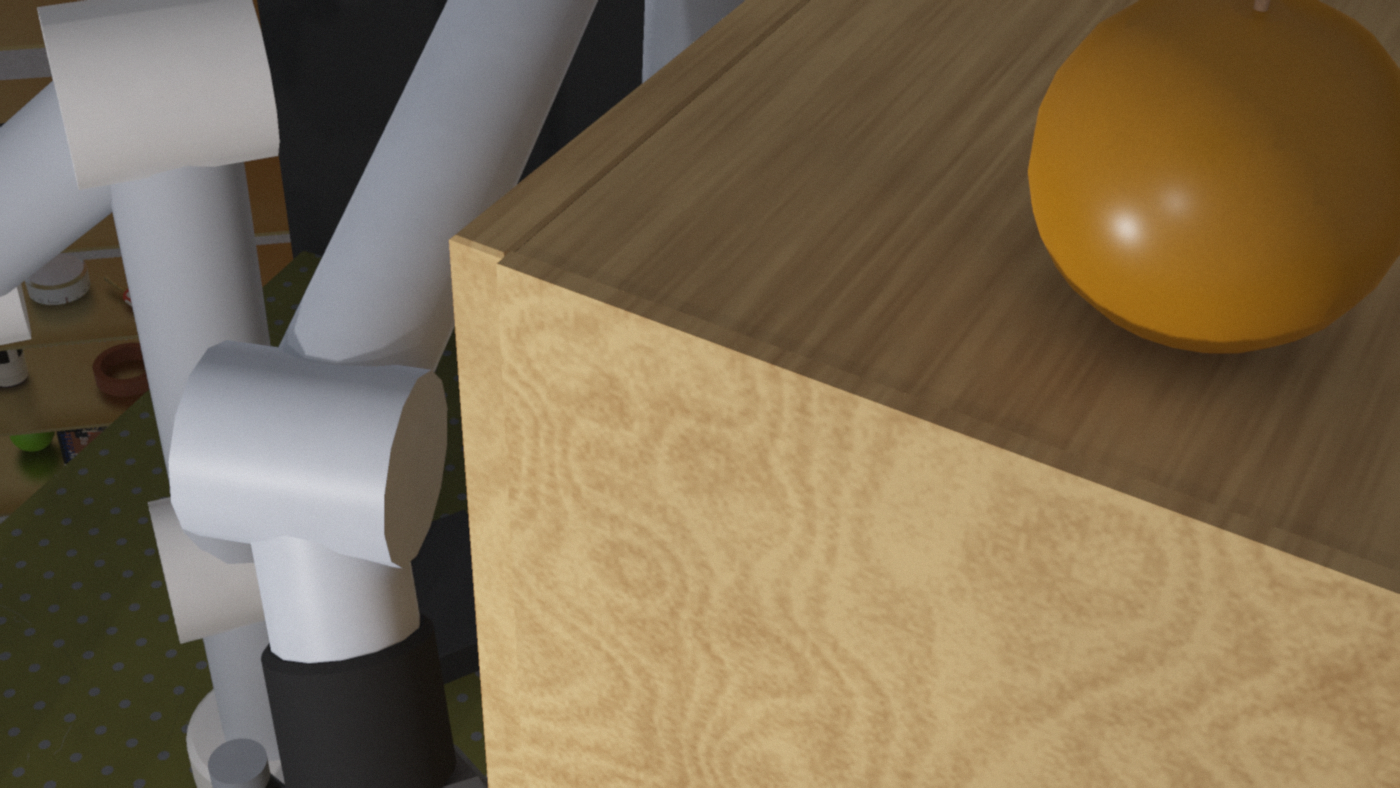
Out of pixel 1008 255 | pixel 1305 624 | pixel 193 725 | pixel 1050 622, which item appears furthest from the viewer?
pixel 193 725

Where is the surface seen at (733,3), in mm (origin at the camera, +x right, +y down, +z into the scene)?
(18, -208, 947)

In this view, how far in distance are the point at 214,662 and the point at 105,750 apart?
0.145 m

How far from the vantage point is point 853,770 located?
392 mm

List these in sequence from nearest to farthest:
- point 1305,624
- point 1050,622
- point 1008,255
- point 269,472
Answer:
1. point 1305,624
2. point 1050,622
3. point 1008,255
4. point 269,472

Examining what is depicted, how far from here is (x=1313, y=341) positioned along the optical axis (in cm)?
34.9

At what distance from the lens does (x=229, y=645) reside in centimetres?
99.4

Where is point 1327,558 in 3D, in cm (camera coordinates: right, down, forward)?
(10.6, 2.8, 30.0)

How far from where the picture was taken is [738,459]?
356mm

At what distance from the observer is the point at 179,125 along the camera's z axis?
0.753m

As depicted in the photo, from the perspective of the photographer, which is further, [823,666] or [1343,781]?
[823,666]

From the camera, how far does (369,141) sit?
4.671 ft

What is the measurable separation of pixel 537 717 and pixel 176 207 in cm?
42.9

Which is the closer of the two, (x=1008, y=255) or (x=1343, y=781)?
(x=1343, y=781)

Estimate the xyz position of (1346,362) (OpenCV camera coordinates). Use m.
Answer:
(0.125, -0.006, 0.344)

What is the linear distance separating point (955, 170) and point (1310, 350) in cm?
8.9

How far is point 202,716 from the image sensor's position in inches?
42.54

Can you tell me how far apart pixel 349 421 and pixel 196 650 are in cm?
61.6

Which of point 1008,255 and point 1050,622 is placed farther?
point 1008,255

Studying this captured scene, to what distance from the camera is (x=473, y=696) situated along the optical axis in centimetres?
114.5

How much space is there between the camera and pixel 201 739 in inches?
42.00

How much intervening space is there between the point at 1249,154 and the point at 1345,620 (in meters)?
0.081

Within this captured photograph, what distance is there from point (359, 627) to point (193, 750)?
480mm
